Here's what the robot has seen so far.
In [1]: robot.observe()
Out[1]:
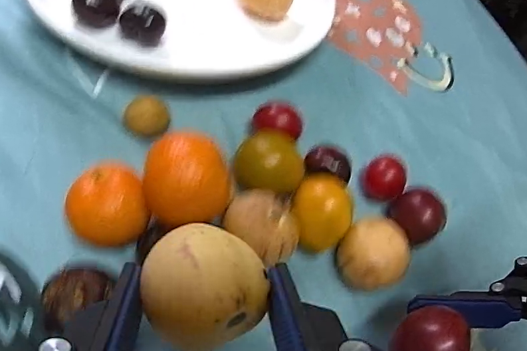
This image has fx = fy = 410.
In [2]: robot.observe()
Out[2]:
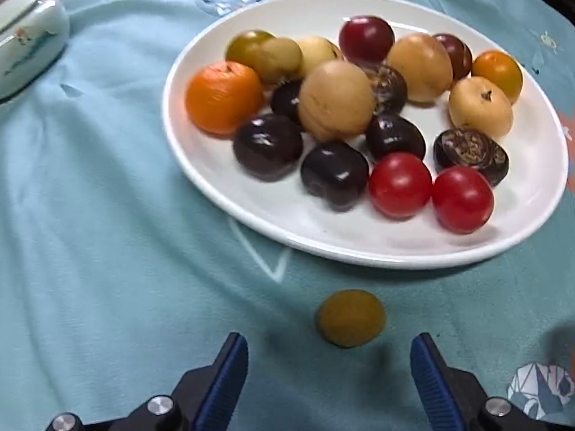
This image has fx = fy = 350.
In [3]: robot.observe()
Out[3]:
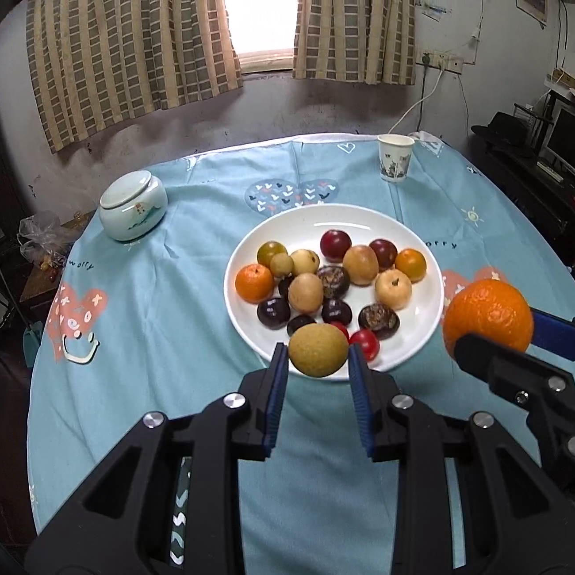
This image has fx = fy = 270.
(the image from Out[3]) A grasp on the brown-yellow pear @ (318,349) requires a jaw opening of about 2.6 cm.
